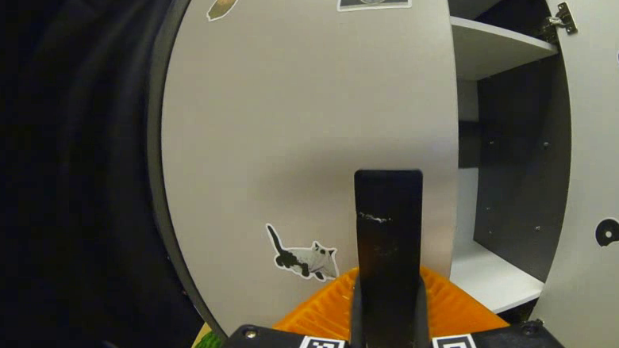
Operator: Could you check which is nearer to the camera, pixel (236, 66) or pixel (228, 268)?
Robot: pixel (236, 66)
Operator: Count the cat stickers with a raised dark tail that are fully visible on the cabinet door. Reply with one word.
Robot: One
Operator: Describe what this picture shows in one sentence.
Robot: A gripper with orange fingers is at a light-coloured cabinet door with a black upright handle and a cat sticker, beside an open compartment with shelves and a dark area on the left.
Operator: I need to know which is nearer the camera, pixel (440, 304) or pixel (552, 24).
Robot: pixel (440, 304)
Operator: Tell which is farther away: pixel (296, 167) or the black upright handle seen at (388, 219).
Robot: pixel (296, 167)
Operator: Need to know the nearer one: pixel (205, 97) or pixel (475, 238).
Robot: pixel (205, 97)
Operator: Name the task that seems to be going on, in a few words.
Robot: Opening or closing a cabinet door
